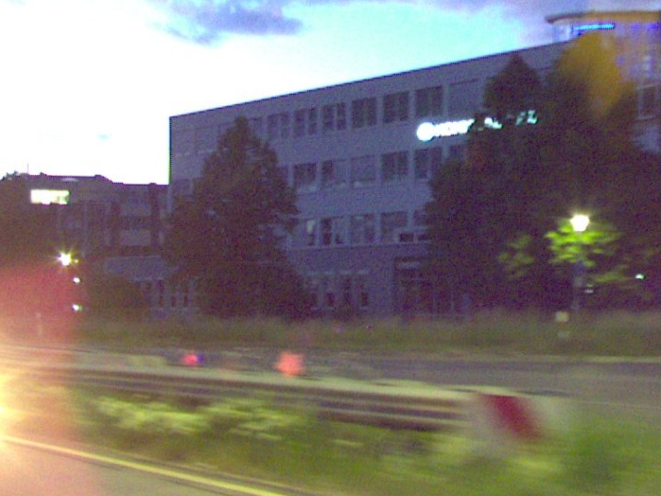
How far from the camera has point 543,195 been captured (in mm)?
33722

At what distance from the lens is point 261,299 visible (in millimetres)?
52734

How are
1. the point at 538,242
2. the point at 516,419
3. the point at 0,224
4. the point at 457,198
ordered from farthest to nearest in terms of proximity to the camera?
the point at 0,224 → the point at 457,198 → the point at 538,242 → the point at 516,419

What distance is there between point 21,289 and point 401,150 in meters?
24.6

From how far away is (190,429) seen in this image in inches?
360

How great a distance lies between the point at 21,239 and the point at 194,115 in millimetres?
18186

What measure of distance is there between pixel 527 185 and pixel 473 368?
15.2 metres

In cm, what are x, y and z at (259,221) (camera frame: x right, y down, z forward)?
(-330, -117, 4585)

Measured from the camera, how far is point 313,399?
8.89 meters

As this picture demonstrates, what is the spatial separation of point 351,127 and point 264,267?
1076 cm

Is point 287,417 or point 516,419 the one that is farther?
point 287,417

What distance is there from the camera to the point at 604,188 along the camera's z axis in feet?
121

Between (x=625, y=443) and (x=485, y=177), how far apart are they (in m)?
34.3

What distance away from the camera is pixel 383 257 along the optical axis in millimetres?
52637

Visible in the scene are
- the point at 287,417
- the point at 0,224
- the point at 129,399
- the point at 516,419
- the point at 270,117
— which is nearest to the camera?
the point at 516,419

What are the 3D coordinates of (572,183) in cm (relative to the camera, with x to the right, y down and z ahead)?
(861, -224, 3293)

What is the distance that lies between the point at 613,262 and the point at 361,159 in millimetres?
30347

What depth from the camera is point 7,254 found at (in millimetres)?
58371

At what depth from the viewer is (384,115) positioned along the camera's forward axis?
198 feet

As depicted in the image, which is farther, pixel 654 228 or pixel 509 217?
pixel 509 217

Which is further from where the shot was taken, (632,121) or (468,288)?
(468,288)

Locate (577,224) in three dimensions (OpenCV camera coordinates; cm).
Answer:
(862, -81, 3228)

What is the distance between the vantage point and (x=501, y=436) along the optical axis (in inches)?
290
